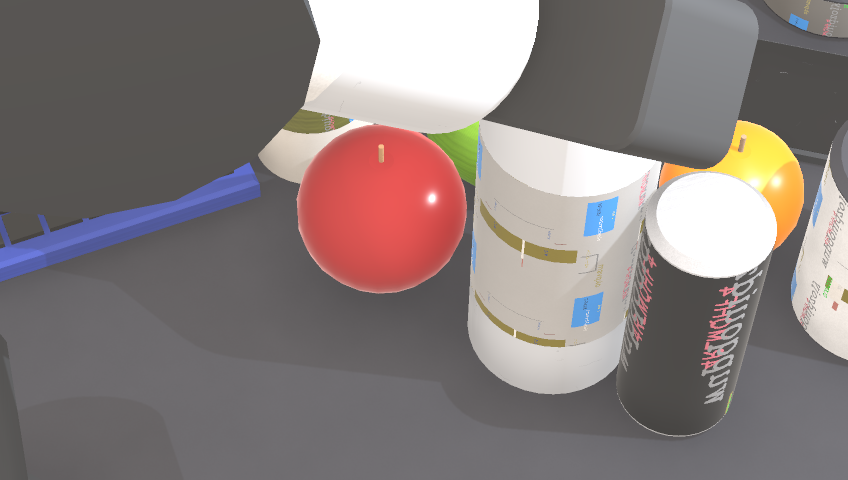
depth at point x=583, y=22:
52.0 centimeters.
the can near x=693, y=301 range from camera:
78.6 centimeters.
more distant of point x=26, y=293 / point x=385, y=29:
Point x=26, y=293.
